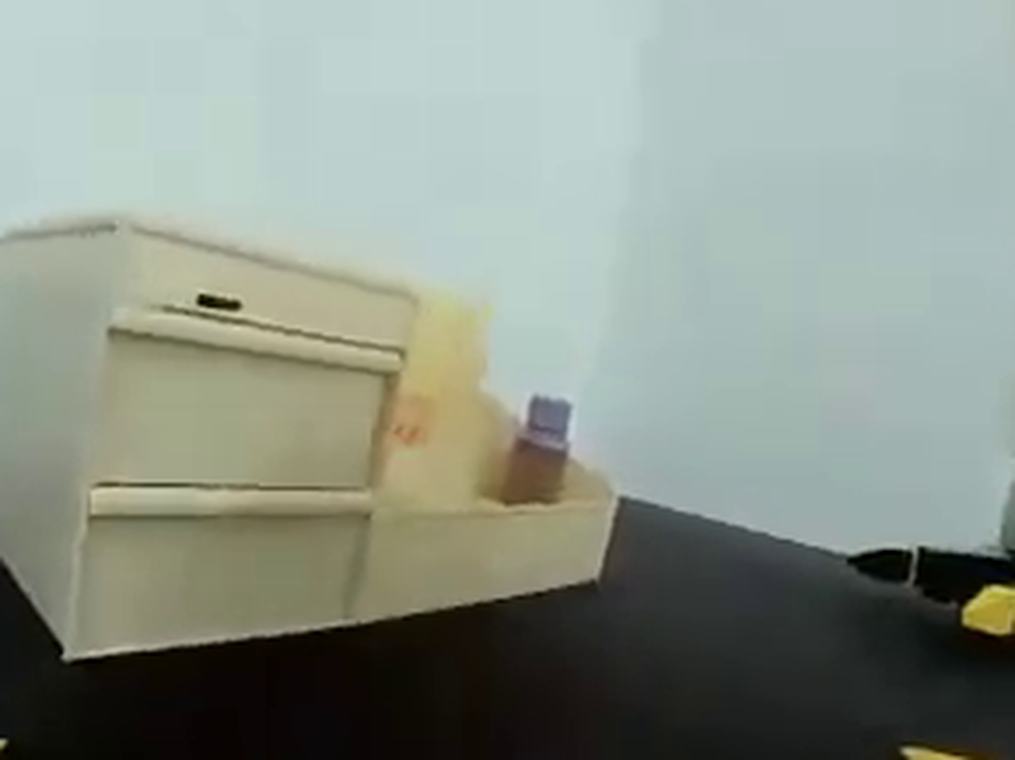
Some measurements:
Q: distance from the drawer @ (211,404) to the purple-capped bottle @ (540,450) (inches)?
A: Approx. 9.9 in
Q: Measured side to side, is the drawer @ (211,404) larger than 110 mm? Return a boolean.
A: False
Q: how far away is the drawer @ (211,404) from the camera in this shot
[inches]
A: Approx. 9.6 in
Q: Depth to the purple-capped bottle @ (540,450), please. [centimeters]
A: Approx. 45.1 cm
